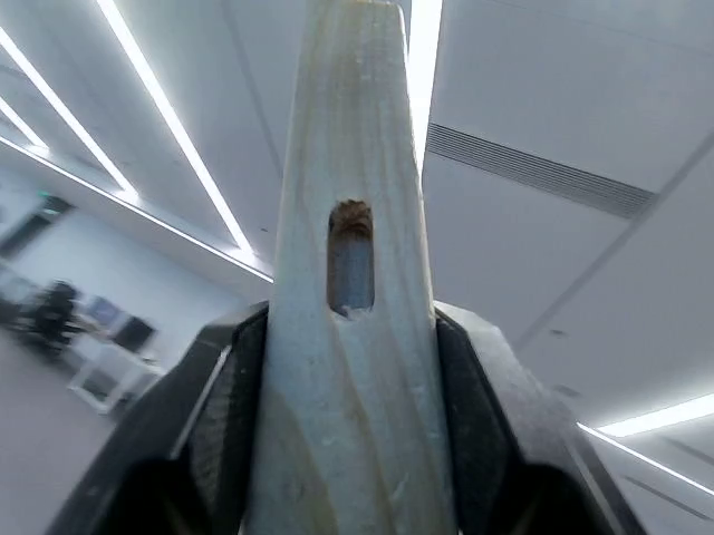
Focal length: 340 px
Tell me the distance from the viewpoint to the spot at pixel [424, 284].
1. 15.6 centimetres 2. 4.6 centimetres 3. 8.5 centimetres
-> 3. 8.5 centimetres
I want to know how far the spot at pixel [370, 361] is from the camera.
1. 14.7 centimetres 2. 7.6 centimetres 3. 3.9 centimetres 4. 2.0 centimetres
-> 2. 7.6 centimetres
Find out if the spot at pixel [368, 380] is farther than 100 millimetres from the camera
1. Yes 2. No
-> 2. No
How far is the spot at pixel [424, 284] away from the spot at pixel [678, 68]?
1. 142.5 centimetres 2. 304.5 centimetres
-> 1. 142.5 centimetres
